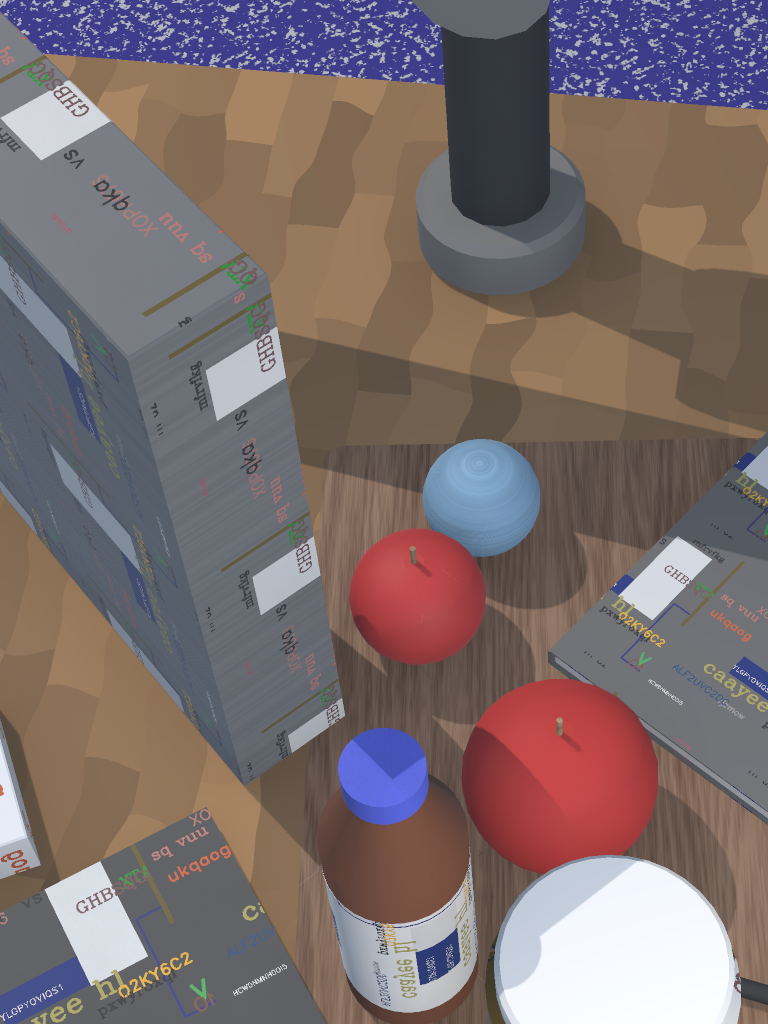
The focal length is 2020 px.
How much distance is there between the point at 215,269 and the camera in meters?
0.65

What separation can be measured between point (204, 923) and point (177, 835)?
42mm

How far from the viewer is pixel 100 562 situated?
858 millimetres

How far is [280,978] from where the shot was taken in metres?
0.81

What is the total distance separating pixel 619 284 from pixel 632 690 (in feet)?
0.79

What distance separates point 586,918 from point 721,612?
0.22 meters

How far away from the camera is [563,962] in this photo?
0.70 metres

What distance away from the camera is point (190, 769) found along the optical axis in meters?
0.88

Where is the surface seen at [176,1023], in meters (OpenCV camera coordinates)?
(-0.082, 0.202, 0.800)

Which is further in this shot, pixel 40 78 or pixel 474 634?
pixel 474 634

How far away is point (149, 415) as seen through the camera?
0.66 meters

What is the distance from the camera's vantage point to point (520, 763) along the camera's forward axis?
0.79 meters

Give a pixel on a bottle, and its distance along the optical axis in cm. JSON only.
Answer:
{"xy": [399, 881], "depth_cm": 70.3}

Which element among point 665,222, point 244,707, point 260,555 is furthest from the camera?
point 665,222

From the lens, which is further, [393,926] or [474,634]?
[474,634]

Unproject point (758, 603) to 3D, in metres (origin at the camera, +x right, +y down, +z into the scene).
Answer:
(0.165, 0.040, 0.892)

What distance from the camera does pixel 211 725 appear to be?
2.804 ft
